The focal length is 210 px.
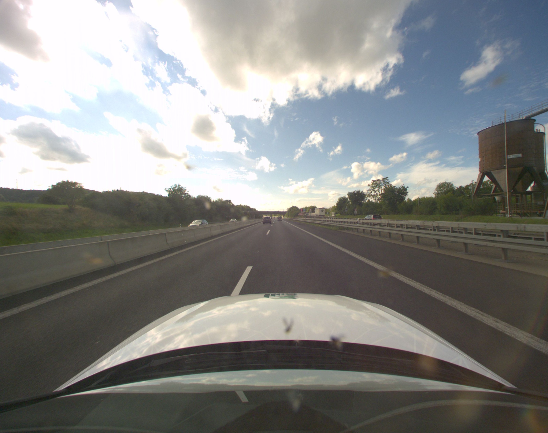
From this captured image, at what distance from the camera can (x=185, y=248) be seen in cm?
1022

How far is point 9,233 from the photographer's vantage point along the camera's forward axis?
751 inches

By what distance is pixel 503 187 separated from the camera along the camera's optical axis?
32432 millimetres

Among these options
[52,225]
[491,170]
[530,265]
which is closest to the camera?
[530,265]

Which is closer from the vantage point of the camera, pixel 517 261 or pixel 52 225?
pixel 517 261

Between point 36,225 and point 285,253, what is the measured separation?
95.7 ft

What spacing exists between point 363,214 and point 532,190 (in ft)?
112

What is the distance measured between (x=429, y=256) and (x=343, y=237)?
23.4 ft

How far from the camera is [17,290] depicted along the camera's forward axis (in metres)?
4.23

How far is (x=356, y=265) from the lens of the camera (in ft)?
20.6

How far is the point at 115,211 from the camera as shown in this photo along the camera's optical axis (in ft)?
116

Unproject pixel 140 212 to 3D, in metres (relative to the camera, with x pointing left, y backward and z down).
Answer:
(25.75, -38.29, -0.55)

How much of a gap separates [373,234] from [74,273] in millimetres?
16369

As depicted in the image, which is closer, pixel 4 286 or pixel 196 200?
pixel 4 286

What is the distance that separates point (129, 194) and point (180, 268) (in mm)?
45244

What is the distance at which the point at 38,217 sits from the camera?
2322 cm

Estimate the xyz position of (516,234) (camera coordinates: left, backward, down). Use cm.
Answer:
(-995, -855, 79)

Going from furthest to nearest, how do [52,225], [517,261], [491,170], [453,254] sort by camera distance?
[491,170], [52,225], [453,254], [517,261]

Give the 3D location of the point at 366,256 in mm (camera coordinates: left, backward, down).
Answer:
(-3290, -7624, 1528)

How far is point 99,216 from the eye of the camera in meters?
32.2

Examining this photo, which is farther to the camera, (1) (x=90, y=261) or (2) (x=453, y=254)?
(2) (x=453, y=254)

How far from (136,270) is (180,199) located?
5313 centimetres

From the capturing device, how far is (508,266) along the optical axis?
589cm
